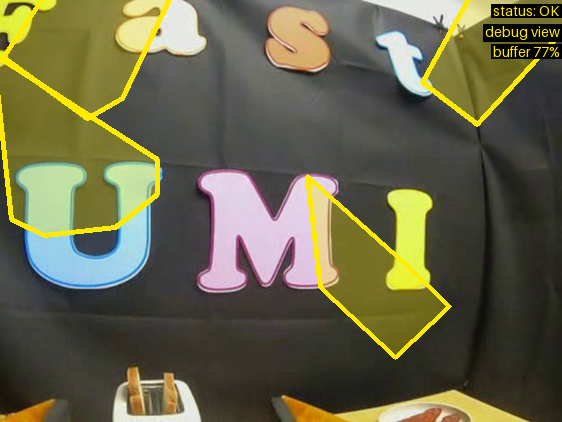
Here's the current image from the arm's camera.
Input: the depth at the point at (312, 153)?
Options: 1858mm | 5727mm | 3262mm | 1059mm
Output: 1059mm
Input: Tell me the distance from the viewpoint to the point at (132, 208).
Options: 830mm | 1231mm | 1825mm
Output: 830mm
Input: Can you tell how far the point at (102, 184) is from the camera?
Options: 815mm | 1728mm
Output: 815mm
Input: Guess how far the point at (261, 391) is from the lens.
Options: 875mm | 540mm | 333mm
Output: 875mm
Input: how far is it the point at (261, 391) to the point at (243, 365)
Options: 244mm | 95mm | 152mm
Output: 95mm
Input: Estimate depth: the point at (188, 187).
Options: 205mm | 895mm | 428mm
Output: 895mm
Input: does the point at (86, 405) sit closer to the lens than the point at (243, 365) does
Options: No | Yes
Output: Yes
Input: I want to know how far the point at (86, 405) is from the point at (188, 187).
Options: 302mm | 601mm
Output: 601mm
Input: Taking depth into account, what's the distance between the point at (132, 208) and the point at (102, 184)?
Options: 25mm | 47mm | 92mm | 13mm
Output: 92mm
